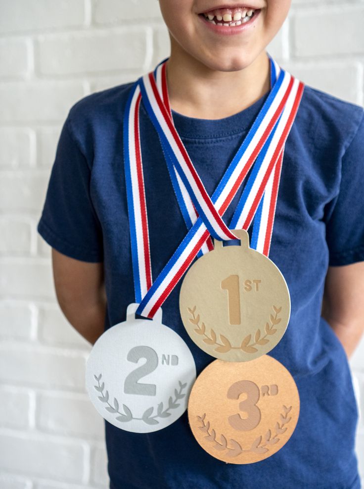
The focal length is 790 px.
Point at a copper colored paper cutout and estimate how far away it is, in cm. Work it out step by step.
Pixel: (243, 409)
Opposite edges: (192, 431), (295, 386)
Span in pixels = √((295 − 192)² + (431 − 386)²) = 112 px
True span ≈ 8.6 cm
Distance from the camera = focal length × true span / span in pixels = 790 × 8.6 / 112 = 60.7 cm
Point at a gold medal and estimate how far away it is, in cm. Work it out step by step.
Pixel: (235, 302)
Opposite edges: (234, 230), (243, 361)
Span in pixels = √((243 − 234)² + (361 − 230)²) = 131 px
True span ≈ 9.9 cm
Distance from the camera = focal length × true span / span in pixels = 790 × 9.9 / 131 = 59.7 cm
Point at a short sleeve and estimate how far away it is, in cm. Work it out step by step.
Pixel: (71, 204)
Opposite edges: (68, 115), (75, 259)
Span in pixels = √((75 − 68)² + (259 − 115)²) = 144 px
True span ≈ 12.6 cm
Distance from the camera = focal length × true span / span in pixels = 790 × 12.6 / 144 = 69.1 cm
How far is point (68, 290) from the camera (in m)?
0.739
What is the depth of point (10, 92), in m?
0.878
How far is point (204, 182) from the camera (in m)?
0.634
